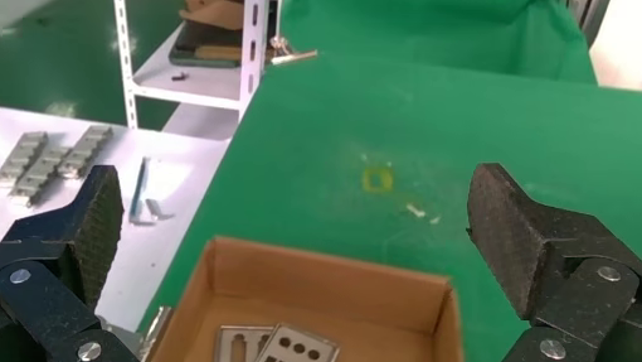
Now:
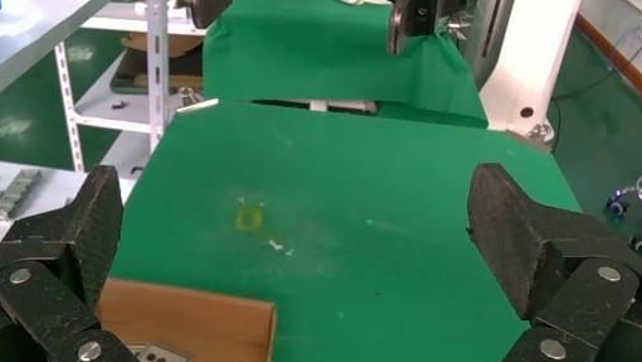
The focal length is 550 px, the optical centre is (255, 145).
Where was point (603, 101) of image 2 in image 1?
out of view
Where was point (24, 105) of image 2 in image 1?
[77, 80]
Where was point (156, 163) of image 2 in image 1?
[254, 117]
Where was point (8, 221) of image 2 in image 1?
[78, 179]
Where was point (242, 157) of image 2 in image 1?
[356, 110]
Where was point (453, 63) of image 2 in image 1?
[564, 29]
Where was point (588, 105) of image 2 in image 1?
out of view
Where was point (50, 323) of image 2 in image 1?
on the gripper
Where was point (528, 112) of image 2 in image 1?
hidden
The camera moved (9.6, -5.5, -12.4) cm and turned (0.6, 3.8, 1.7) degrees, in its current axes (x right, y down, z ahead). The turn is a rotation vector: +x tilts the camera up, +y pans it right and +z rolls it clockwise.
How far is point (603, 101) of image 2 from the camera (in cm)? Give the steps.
Same point in image 1: out of view, so can't triangulate
Depth by eye: about 291.0 cm
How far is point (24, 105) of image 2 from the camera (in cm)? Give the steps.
Same point in image 1: (77, 80)
Lens distortion: small
Corrected for the turn = (77, 80) rotated by (-0.6, -3.8, -1.7) degrees = (34, 90)
Disparity in y = 90 - 105 = -15 px
Pixels from centre = 90 - 145 = -55 px
Depth = (focal length * move down - pixels from centre * move ahead) / disparity = (550 * (-5.5) - (-55) * (-12.4)) / (-15) = (-3025 - 682) / (-15) = -3707 / (-15) = 247.1 cm
